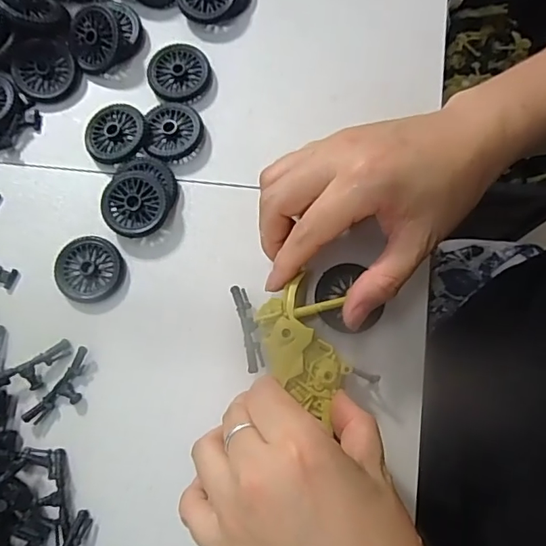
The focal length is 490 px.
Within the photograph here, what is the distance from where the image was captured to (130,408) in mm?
264

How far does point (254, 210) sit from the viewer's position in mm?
300

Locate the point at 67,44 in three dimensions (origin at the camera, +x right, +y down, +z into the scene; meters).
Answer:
(-0.125, -0.137, 0.324)

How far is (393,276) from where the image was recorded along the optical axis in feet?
0.769

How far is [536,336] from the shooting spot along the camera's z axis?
0.328 m

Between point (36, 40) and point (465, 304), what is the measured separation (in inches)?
12.75

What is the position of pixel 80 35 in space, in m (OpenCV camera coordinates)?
(-0.117, -0.142, 0.324)

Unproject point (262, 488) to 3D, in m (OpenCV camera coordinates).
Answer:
(-0.004, 0.078, 0.167)

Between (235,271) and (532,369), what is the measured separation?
8.55 inches

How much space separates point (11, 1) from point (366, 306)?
0.880 ft

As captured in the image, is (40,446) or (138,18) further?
(138,18)

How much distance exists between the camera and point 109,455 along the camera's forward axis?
25.5 centimetres

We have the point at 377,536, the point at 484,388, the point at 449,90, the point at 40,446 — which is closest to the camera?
the point at 377,536

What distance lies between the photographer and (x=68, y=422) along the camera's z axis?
26.1cm

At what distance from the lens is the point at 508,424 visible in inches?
12.93

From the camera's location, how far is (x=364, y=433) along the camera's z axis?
0.208 meters

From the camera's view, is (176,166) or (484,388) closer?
(176,166)

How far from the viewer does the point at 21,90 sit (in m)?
0.319

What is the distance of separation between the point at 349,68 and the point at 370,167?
12.4cm

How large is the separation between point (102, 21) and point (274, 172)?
0.510 feet

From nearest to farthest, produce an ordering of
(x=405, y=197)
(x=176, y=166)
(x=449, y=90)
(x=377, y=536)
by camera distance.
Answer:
1. (x=377, y=536)
2. (x=405, y=197)
3. (x=176, y=166)
4. (x=449, y=90)

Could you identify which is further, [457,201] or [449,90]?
[449,90]

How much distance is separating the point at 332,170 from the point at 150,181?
113mm
